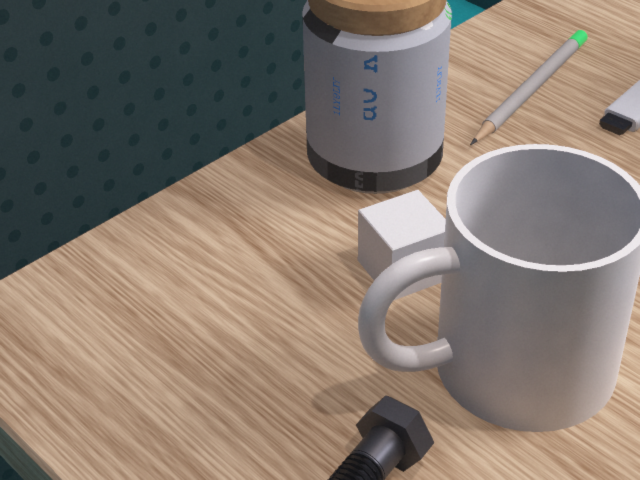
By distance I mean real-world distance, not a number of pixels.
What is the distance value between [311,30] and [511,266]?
171mm

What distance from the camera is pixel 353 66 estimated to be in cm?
51.0

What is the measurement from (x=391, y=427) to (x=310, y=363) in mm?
64

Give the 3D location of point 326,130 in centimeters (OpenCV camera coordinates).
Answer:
(0.3, -5.1, 54.2)

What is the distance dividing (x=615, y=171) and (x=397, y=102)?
4.73 inches

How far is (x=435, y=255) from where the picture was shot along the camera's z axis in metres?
0.416

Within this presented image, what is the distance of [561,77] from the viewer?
0.636 meters

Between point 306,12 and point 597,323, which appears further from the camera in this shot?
point 306,12

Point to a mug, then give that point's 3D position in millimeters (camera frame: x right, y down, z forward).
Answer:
(517, 311), at (69, 25, 410)

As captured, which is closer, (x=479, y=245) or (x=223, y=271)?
(x=479, y=245)

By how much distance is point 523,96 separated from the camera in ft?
2.006

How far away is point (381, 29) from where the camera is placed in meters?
0.499

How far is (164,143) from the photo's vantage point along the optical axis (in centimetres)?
88.9

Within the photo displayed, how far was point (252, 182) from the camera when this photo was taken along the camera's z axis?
570 millimetres

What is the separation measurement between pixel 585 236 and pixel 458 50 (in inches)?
8.79

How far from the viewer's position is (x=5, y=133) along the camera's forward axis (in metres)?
0.777

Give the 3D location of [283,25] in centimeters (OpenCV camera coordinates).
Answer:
(-2.9, -16.9, 92.2)
